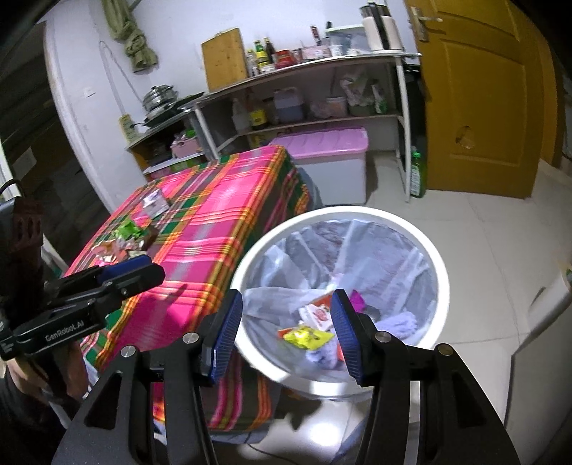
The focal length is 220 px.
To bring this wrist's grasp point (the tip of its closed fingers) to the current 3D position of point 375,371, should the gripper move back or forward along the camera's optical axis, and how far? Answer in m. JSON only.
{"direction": "back", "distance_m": 0.067}

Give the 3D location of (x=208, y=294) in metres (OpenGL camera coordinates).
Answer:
(-0.083, -0.059, -0.223)

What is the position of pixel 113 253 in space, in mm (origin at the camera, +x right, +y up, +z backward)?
(-352, -27, -350)

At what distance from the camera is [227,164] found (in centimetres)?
51.3

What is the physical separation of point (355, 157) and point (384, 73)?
625mm

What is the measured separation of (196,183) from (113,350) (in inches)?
16.02

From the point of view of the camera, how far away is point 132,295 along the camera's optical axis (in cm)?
12.6

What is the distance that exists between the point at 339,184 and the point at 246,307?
2.907ft

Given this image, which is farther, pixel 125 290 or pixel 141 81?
pixel 141 81

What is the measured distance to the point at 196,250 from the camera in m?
0.285

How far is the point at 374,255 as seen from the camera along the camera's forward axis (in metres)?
0.308

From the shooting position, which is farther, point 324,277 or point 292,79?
point 292,79

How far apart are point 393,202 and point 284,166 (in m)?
0.772

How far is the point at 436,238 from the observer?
0.786m

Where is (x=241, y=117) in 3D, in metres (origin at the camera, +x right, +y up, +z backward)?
(-0.272, 0.769, -1.211)

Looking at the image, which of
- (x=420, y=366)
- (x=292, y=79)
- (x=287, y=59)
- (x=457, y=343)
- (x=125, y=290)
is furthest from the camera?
(x=292, y=79)

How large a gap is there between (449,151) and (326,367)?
1.137 m

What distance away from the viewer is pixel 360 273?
333 mm

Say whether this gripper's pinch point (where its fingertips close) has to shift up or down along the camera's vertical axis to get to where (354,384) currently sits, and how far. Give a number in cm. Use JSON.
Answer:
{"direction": "down", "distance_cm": 7.9}

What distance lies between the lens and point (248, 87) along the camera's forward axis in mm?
1083

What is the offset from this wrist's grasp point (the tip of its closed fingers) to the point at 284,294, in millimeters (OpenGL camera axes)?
(-2, -42, -186)

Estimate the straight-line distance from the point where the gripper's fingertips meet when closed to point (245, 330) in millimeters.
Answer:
103

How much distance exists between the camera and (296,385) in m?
0.153

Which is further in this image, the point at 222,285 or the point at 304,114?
the point at 304,114

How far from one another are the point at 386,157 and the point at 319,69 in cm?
72.4

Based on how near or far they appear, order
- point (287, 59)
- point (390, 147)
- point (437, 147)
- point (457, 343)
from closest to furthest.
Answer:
point (457, 343) → point (437, 147) → point (287, 59) → point (390, 147)

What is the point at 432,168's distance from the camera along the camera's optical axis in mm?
907
